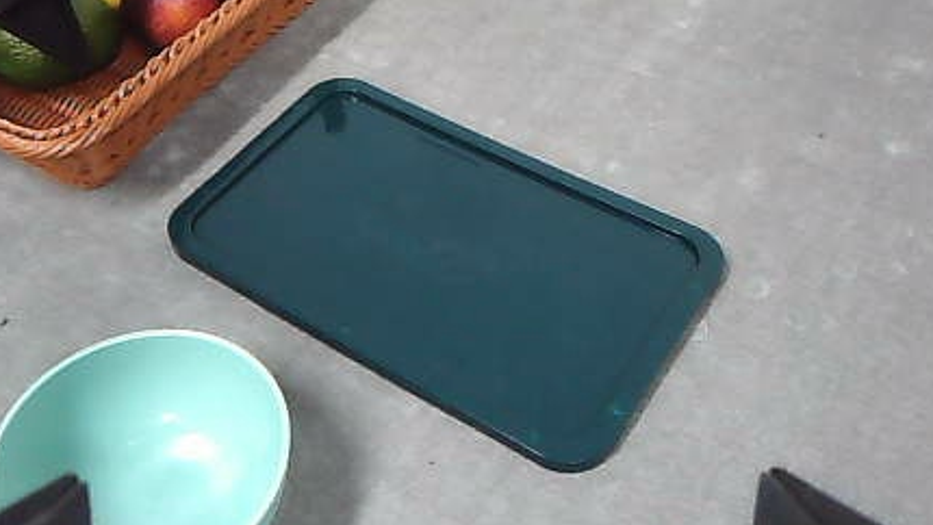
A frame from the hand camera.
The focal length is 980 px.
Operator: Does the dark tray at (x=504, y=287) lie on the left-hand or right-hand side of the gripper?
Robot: right
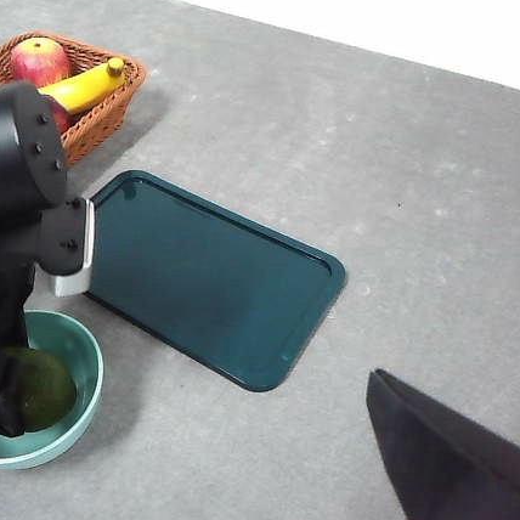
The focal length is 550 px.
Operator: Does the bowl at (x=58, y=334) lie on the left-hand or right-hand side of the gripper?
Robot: left
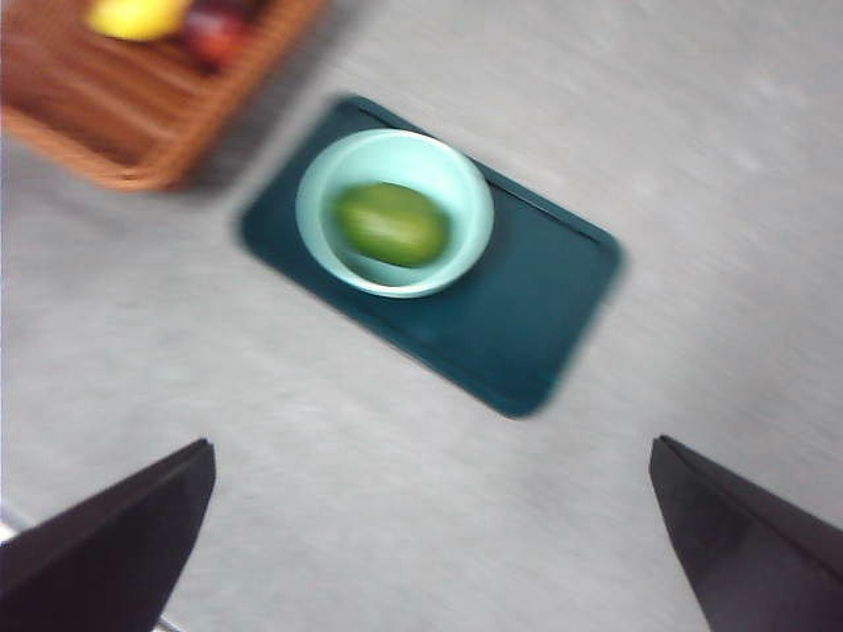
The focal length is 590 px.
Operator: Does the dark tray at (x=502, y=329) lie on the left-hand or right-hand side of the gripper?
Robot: right
